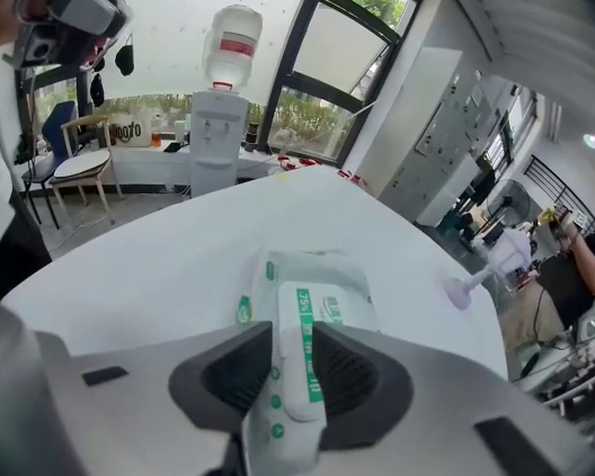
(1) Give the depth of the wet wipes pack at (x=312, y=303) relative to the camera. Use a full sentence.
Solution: The wet wipes pack at (x=312, y=303) is at a depth of 136mm.
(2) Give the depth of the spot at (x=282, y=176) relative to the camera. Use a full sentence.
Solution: The spot at (x=282, y=176) is at a depth of 367mm.
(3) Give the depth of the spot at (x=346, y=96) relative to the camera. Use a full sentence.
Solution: The spot at (x=346, y=96) is at a depth of 1302mm.
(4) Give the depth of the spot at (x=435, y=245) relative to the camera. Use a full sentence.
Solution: The spot at (x=435, y=245) is at a depth of 406mm.
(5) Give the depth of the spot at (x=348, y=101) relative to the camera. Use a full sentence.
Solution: The spot at (x=348, y=101) is at a depth of 1351mm.
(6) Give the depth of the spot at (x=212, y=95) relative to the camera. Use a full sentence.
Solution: The spot at (x=212, y=95) is at a depth of 656mm.
